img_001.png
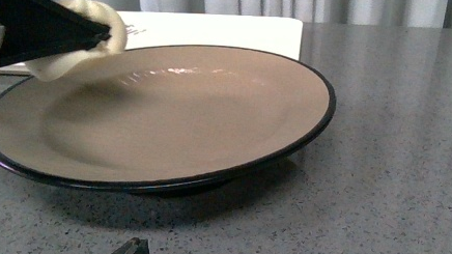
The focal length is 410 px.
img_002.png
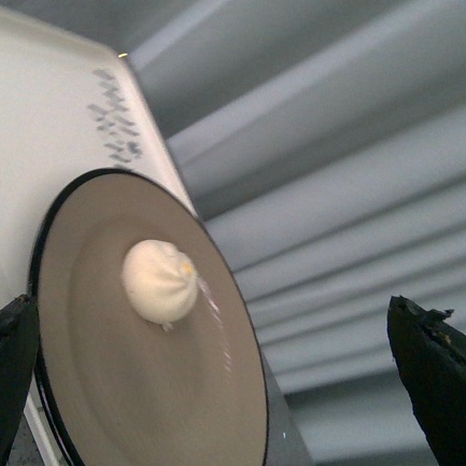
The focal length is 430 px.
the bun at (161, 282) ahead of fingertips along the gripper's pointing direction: 140 millimetres
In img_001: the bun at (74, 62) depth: 284 millimetres
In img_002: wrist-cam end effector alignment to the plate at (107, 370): left 44 millimetres, down 129 millimetres
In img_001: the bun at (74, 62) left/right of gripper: left
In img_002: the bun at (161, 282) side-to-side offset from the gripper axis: left 15 millimetres
